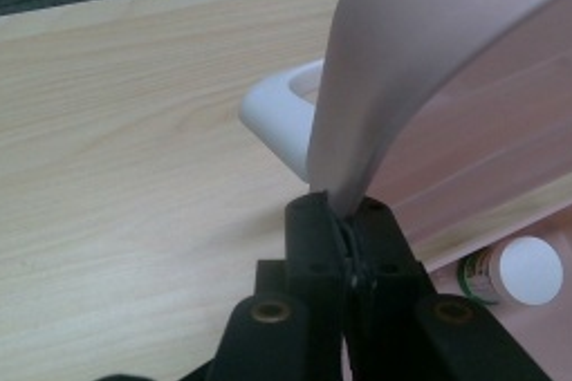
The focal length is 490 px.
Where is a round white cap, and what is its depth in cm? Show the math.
Location: (530, 263)
Edges: (530, 238), (530, 303)
Size in the image = 303 - 238 = 65 px
Physical size ≈ 3.8 cm
Distance from the camera = focal length × physical size / size in the image = 490 × 3.8 / 65 = 28.6 cm
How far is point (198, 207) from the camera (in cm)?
32.8
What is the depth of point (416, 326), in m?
0.074
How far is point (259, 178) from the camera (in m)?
0.337
